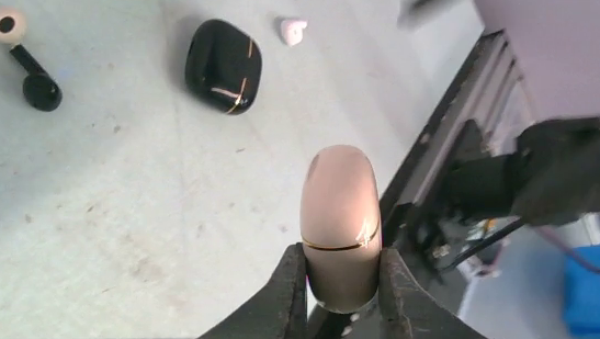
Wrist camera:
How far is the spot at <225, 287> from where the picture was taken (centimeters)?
Around 27.8 cm.
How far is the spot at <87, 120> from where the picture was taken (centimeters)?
Around 24.5 cm.
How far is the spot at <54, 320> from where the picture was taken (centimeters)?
Around 21.6 cm.
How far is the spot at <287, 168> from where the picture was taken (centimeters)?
Around 32.9 cm.
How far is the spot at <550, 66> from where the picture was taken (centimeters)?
Around 65.4 cm.
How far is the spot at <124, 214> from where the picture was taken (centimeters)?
Around 24.7 cm.
